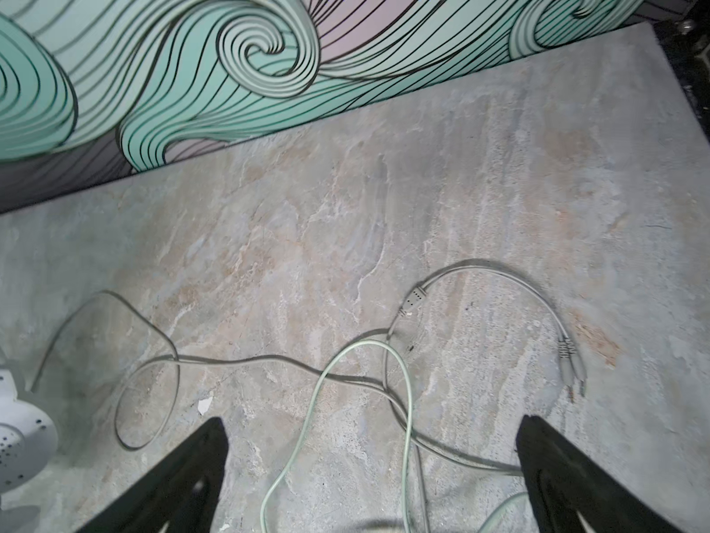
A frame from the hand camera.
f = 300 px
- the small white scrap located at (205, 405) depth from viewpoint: 0.337 meters.
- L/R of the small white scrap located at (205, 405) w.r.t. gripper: Left.
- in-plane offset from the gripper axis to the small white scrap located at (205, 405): Left 0.185 meters; down 0.199 meters.
